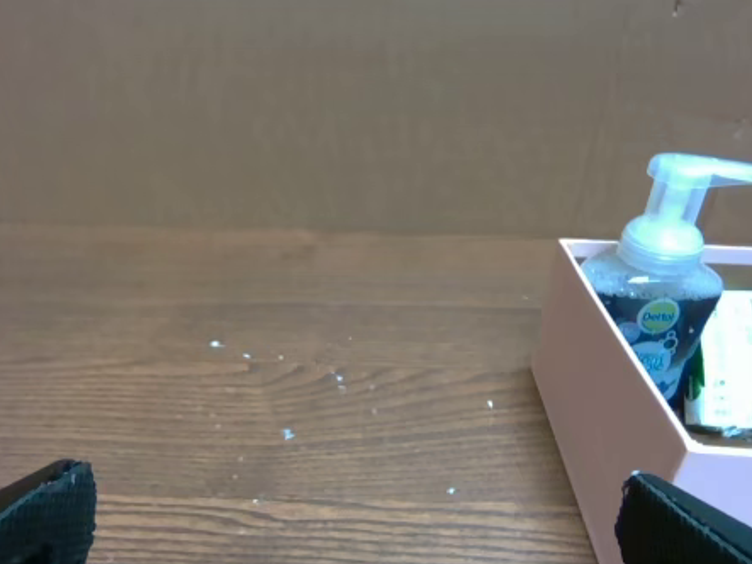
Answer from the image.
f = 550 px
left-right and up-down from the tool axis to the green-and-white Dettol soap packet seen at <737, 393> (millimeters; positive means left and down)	(-234, 126)
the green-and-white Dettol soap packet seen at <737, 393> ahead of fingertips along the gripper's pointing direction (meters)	0.204
